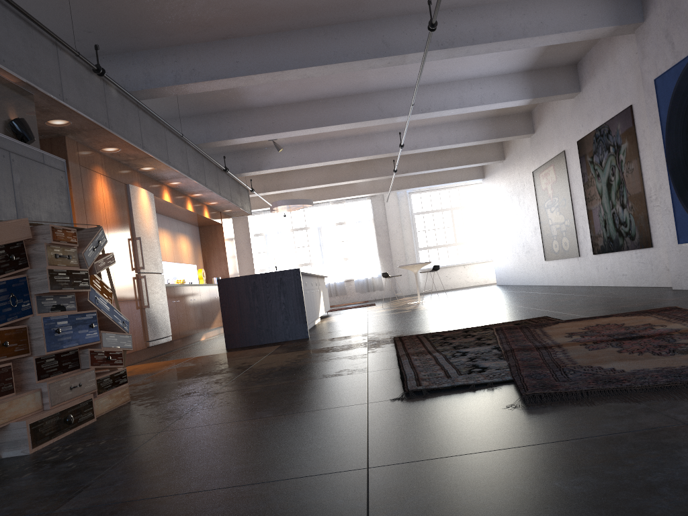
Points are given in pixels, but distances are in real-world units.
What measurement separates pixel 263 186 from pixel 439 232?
26.6 ft

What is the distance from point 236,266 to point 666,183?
32.4 feet

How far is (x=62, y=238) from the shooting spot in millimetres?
3703

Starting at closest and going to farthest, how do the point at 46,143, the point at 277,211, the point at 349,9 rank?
the point at 46,143
the point at 349,9
the point at 277,211

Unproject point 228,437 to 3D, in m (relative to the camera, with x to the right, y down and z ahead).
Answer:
(-0.66, 0.78, 2.78)

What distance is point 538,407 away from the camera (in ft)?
8.37

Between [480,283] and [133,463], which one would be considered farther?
[480,283]

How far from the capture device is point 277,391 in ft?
12.9

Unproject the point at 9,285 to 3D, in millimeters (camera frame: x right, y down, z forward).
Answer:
(-1971, 82, 3262)

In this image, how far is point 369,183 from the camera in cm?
1917

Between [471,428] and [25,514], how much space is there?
5.35 feet

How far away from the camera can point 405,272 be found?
21.7 metres

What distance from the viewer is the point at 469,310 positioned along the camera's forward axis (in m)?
9.12

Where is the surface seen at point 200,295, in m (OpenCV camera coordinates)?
(-3.15, 0.47, 11.11)

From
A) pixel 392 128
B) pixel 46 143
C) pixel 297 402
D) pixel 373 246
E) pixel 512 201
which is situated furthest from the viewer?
pixel 373 246

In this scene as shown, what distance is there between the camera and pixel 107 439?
3.12 meters

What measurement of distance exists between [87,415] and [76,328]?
56cm

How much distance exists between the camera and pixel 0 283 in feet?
10.4

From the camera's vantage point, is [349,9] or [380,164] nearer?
[349,9]

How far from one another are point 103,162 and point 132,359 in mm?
2545

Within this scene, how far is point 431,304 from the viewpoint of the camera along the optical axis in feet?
41.1

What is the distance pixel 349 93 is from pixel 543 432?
9080 millimetres

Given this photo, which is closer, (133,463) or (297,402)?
(133,463)
